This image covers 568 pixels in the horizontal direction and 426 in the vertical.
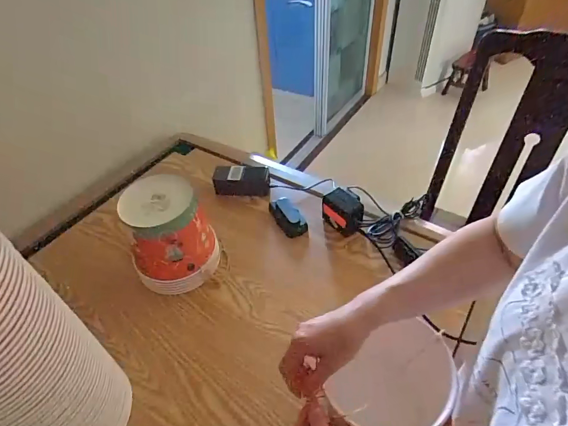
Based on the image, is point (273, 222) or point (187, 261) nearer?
point (187, 261)

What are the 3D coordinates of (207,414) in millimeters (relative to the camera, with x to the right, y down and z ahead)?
(-114, 300, 549)

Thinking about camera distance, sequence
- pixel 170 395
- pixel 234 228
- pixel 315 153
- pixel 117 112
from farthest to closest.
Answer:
pixel 315 153
pixel 117 112
pixel 234 228
pixel 170 395

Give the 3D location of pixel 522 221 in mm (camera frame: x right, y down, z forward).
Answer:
(249, 9, 401)

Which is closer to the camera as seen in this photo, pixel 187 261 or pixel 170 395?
pixel 170 395

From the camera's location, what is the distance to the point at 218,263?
737 mm

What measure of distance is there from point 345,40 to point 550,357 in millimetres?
2732

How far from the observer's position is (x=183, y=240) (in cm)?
62.9

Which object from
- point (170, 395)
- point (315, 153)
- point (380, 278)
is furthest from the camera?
point (315, 153)

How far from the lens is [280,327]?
0.647m

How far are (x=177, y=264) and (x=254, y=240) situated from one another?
0.193 meters

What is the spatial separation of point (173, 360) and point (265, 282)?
0.214 m

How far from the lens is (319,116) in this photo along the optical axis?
2.682m

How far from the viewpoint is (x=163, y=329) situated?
643mm

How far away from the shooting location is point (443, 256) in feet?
1.485

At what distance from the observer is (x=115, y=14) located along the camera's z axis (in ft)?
2.503

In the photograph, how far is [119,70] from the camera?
97.5 centimetres

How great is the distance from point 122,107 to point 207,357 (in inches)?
32.27

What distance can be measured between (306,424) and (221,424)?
0.597ft

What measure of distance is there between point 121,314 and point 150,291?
2.52 inches

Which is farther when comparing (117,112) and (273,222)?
(117,112)

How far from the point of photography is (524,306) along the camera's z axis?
31.3 centimetres

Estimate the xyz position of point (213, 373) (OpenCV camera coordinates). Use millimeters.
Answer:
(-114, 257, 590)
